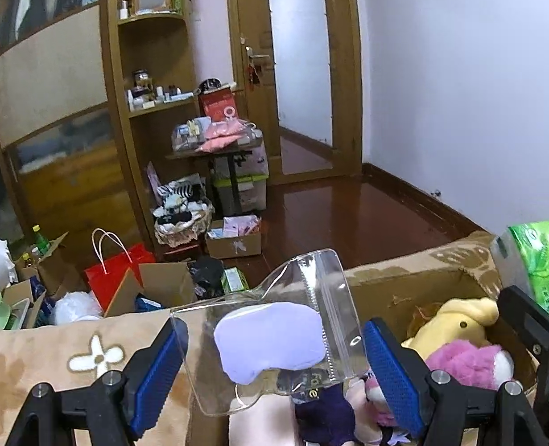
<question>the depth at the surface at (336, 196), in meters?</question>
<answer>Approx. 1.83m</answer>
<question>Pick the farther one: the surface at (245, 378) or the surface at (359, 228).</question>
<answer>The surface at (359, 228)</answer>
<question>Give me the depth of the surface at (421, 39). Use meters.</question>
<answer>Approx. 1.15m</answer>
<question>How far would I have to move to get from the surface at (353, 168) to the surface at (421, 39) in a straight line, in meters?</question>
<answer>Approx. 1.17m</answer>
